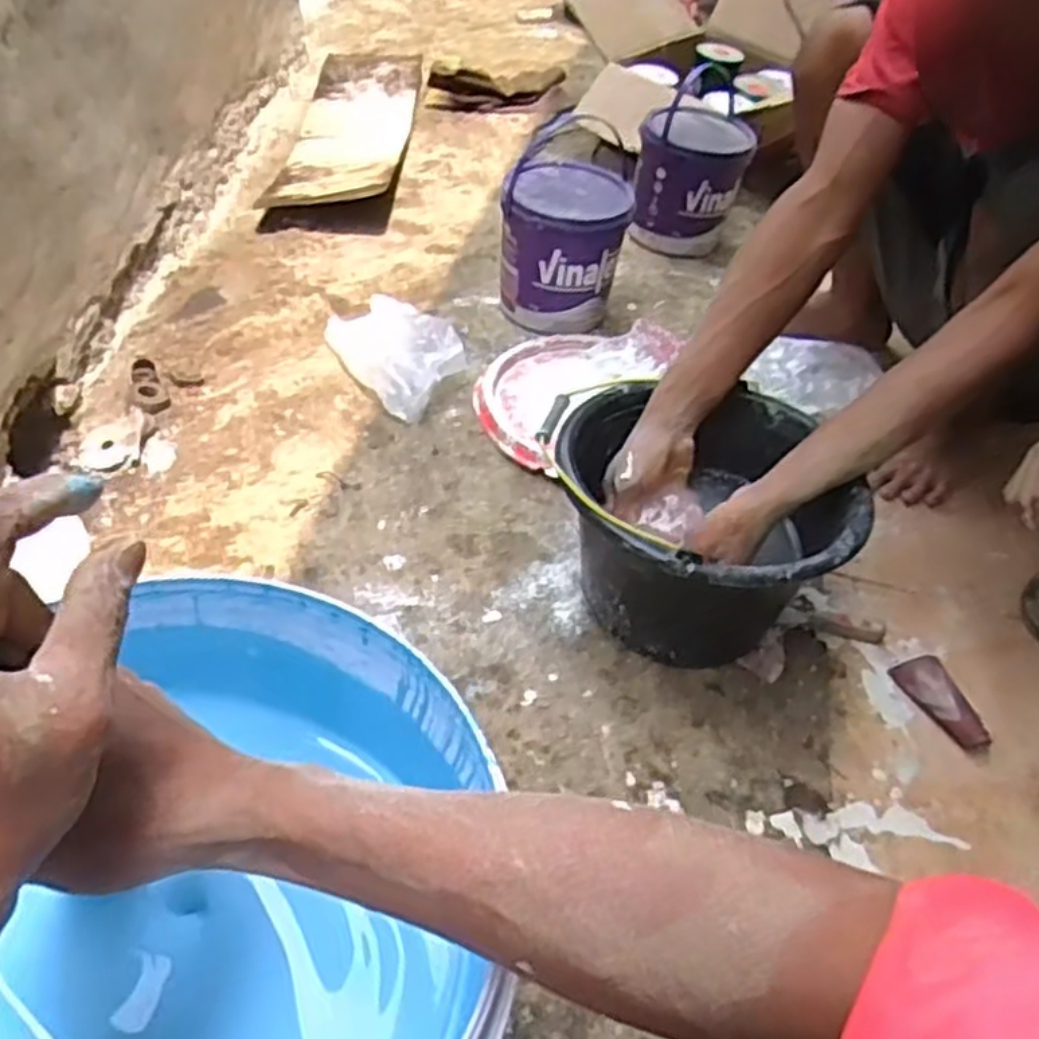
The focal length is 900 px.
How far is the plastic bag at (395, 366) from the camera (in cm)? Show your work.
Edge pixels: (327, 319), (423, 413)
True size ≈ 18.1 cm
Size in pixels = √((423 - 327)² + (413 - 319)²) = 134 px
Distance = focal length · true size / size in pixels = 900 · 18.1 / 134 = 121.6 cm
